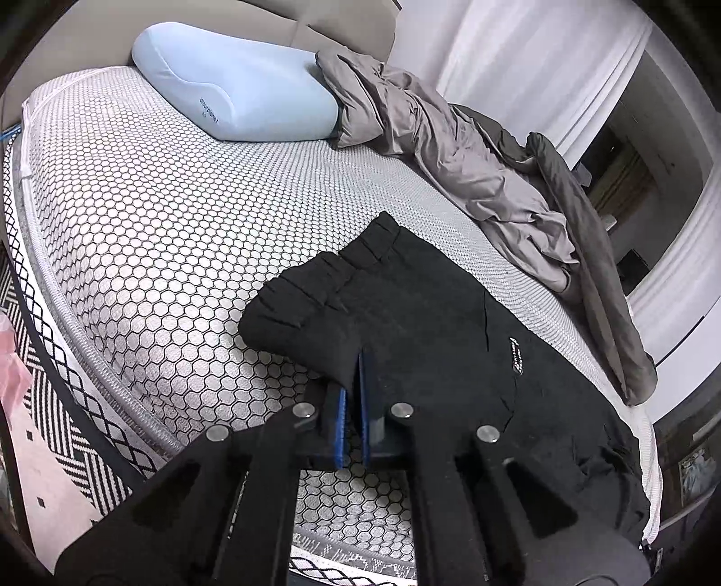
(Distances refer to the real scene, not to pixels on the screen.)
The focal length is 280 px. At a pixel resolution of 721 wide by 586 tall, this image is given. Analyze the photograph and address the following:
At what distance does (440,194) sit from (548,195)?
0.444m

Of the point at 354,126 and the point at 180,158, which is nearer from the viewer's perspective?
the point at 180,158

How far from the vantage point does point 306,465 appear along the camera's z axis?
67 mm

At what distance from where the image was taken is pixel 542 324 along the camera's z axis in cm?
52.8

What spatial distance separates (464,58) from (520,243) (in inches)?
57.77

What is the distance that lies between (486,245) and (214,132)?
2.067 ft

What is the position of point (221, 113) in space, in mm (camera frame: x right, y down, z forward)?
(-178, -235, 293)

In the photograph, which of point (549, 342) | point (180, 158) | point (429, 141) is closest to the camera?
point (180, 158)

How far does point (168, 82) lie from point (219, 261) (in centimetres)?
34.7

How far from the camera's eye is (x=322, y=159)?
47.8 cm

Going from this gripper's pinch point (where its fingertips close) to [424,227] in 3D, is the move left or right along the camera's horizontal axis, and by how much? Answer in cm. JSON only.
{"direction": "right", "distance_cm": 13.0}

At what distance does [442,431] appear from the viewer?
7.0cm

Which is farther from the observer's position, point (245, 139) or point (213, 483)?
point (245, 139)

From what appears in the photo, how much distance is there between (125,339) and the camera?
13.3 cm

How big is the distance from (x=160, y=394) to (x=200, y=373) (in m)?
0.031

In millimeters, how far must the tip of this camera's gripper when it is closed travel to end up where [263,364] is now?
82

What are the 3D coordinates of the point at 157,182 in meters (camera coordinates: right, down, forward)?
(-0.201, -0.108, 0.222)

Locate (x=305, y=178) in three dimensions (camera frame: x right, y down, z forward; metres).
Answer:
(-0.070, -0.161, 0.389)

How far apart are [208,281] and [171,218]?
80 mm

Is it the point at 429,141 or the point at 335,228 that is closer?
the point at 335,228

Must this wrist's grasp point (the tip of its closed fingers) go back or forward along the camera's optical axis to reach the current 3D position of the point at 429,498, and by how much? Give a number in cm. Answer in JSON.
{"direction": "back", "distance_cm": 8.4}

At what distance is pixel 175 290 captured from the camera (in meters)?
0.175

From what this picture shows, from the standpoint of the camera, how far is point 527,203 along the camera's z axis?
637 mm

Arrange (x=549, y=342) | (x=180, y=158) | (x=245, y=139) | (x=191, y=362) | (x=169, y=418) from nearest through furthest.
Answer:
1. (x=169, y=418)
2. (x=191, y=362)
3. (x=180, y=158)
4. (x=245, y=139)
5. (x=549, y=342)

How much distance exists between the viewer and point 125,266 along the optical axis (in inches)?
6.21

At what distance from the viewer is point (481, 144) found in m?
0.834

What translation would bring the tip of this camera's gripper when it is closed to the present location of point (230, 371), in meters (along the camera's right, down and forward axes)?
(-0.079, 0.019, 0.034)
